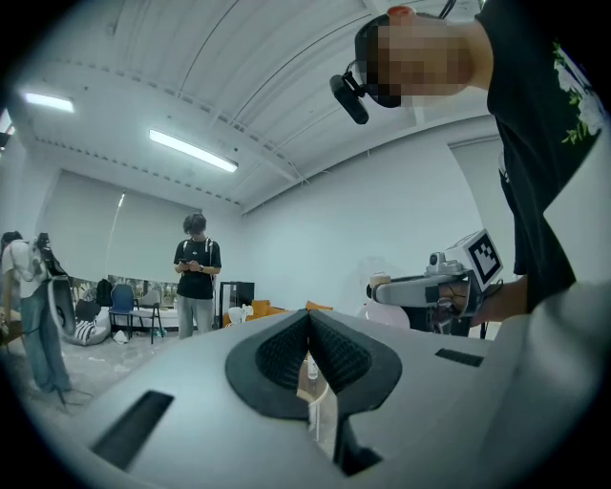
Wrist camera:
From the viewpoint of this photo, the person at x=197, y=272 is 53.5 inches away.
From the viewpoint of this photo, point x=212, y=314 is 56.3 inches away.
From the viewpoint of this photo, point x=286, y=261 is 98.5 inches away.
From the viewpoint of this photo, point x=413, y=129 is 49.3 inches away.
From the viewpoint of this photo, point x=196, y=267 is 49.8 inches away.
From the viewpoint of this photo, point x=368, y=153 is 70.6 inches away.
